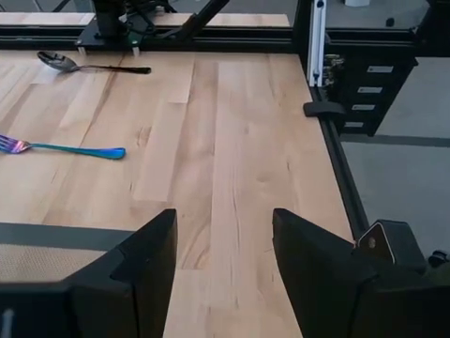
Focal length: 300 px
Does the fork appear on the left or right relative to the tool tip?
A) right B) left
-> B) left
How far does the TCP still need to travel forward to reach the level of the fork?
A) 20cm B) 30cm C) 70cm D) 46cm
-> B) 30cm
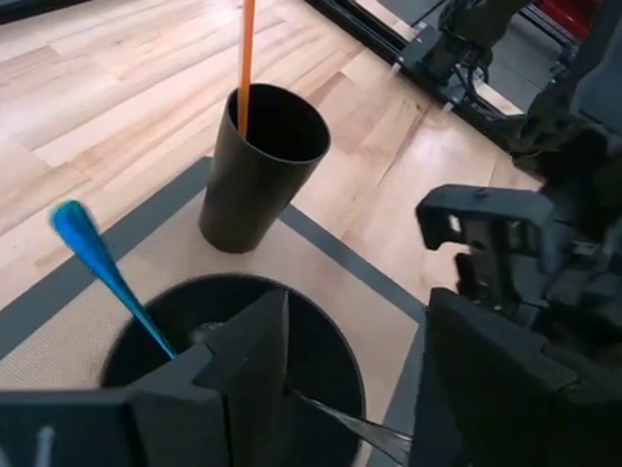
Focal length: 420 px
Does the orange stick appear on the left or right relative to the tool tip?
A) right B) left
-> B) left
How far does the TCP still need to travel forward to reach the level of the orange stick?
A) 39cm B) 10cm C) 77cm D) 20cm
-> D) 20cm
